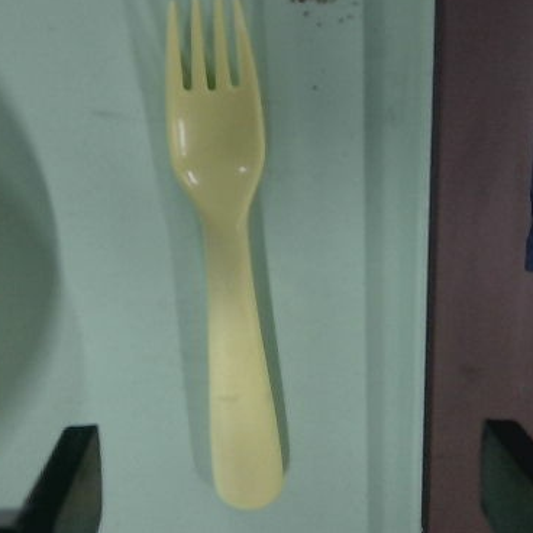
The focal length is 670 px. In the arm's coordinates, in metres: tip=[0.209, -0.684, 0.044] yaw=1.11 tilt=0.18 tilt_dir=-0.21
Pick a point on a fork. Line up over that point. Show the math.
Fork: pixel (213, 118)
Going straight down, the gripper lands at: (270, 352)
Offset right in the image ≈ -0.015 m
Offset up in the image ≈ 0.073 m
Image right, in the arm's axes = (cos(yaw), sin(yaw)) = (cos(1.11), sin(1.11)) = (0.445, 0.896)
Image up, in the arm's axes = (-sin(yaw), cos(yaw)) = (-0.896, 0.445)
Move = offset right × image right + offset up × image up = -0.015 × (0.445, 0.896) + 0.073 × (-0.896, 0.445) = (-0.072, 0.019) m
Target = tip + move = (0.209, -0.684) + (-0.072, 0.019) = (0.137, -0.665) m
Distance to move = √((-0.072)² + 0.019²) = 0.074 m
Lined up already (within 0.02 m)? 0.074 ≥ 0.02, so no
